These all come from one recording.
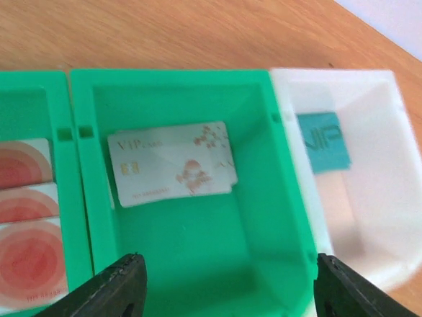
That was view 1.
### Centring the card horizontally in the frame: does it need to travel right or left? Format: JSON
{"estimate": "right"}

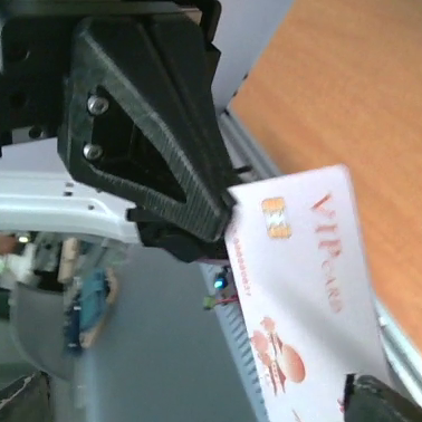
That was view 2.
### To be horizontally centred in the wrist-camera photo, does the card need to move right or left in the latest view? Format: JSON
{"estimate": "left"}

